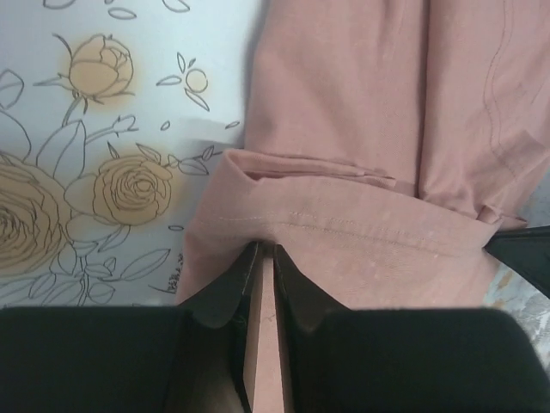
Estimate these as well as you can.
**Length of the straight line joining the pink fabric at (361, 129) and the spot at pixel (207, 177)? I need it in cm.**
7.3

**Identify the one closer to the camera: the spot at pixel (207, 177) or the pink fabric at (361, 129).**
spot at pixel (207, 177)

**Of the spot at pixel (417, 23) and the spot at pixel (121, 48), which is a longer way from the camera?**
spot at pixel (417, 23)

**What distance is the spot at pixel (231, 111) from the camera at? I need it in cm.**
12.5

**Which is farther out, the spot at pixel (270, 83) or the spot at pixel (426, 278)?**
spot at pixel (426, 278)

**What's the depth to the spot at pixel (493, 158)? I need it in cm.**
22.0

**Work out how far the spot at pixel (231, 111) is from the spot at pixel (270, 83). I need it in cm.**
1.8

